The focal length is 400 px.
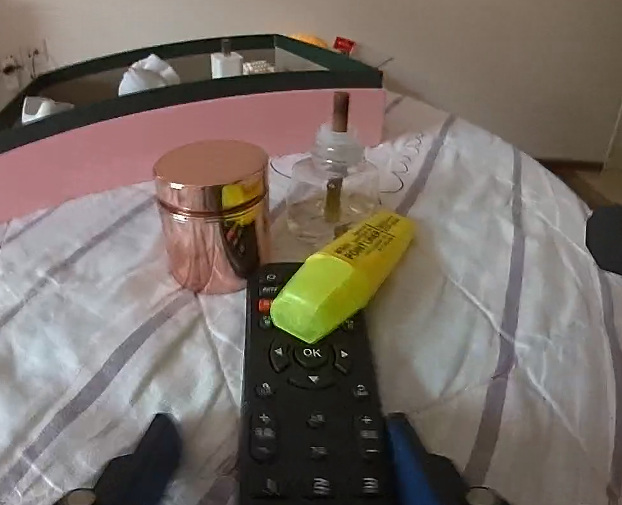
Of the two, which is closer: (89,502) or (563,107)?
(89,502)

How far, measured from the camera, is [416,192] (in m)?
0.232

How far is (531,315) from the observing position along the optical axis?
0.509 ft

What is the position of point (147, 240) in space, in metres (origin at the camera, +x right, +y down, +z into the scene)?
(-0.079, -0.008, 0.183)

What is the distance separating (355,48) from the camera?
54.58 inches

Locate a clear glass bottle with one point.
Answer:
[334, 187]

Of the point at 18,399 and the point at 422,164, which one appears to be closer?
the point at 18,399

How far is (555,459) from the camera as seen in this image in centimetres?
10.1

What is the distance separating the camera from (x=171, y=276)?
162 mm

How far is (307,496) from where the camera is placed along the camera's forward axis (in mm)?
83

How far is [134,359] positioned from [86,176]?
14.5 centimetres

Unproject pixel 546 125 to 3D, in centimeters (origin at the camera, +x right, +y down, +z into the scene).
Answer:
(142.8, -82.6, 202.0)

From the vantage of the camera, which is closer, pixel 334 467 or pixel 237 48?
pixel 334 467

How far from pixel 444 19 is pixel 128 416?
1.814 metres

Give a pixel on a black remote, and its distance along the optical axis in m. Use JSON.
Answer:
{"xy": [315, 475], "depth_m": 0.088}

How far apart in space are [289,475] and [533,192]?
257mm

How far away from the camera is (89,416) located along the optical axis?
0.105 m

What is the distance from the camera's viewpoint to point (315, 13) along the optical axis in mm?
1245

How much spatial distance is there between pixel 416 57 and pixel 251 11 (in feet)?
2.347

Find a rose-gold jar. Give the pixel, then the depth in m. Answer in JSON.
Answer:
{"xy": [216, 219], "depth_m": 0.141}

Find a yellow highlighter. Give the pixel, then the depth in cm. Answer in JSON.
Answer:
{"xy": [344, 276], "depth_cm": 13.1}

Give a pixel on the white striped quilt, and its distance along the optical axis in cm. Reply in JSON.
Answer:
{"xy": [43, 334], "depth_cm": 13.0}
